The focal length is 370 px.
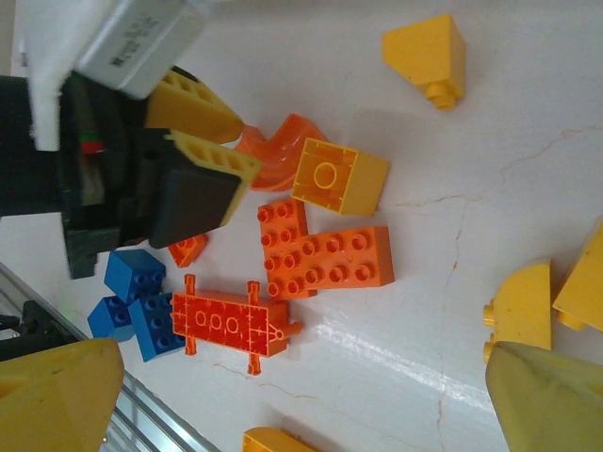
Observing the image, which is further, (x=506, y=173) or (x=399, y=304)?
(x=399, y=304)

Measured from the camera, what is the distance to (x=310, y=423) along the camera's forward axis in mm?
238

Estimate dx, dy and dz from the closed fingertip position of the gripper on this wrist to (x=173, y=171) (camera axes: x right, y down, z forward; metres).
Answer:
(-0.052, -0.055, 0.054)

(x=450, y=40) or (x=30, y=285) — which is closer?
(x=450, y=40)

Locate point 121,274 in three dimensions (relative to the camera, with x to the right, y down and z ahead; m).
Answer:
(-0.150, 0.041, 0.309)

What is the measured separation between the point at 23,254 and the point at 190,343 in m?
0.398

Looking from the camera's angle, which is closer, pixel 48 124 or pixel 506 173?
pixel 48 124

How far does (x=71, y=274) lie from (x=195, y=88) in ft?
0.372

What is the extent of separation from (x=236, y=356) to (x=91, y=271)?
144 millimetres

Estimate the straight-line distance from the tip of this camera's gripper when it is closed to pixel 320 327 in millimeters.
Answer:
143

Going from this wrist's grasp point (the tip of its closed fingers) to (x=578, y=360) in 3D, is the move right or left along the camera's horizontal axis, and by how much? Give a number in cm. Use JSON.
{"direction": "right", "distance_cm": 5.9}

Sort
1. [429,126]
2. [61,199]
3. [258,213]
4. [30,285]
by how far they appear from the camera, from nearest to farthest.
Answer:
[61,199]
[429,126]
[258,213]
[30,285]

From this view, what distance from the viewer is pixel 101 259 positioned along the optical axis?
1.278ft

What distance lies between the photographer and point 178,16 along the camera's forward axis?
0.110 meters

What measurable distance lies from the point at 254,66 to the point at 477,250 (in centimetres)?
19.4

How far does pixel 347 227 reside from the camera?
222mm

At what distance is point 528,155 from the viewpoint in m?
0.169

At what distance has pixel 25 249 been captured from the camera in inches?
20.24

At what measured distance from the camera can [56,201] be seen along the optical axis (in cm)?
15.0

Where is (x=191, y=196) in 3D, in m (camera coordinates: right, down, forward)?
(-0.047, -0.013, 0.162)

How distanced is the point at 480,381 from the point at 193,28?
196 millimetres

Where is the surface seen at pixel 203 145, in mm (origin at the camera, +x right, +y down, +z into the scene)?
(-43, -36, 167)

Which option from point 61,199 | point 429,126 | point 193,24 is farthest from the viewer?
point 429,126

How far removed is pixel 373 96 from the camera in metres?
0.212

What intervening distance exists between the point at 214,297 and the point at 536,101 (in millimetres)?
221

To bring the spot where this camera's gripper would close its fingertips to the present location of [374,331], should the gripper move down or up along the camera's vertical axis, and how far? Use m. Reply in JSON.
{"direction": "down", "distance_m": 0.027}

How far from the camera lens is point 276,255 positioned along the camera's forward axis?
0.242m
